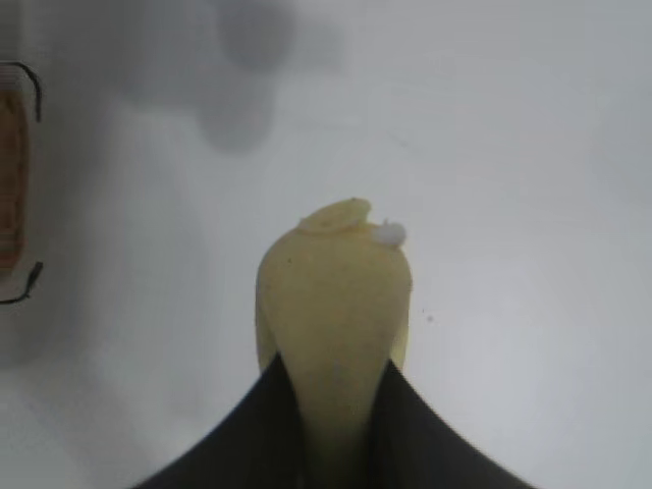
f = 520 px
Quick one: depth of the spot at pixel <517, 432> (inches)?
12.3 in

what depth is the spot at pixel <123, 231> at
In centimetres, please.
30.6 cm

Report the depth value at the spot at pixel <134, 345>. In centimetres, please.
31.4 cm

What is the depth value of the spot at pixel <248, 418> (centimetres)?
8.1 cm

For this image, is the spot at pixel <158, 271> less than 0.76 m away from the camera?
Yes

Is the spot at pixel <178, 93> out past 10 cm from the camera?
Yes

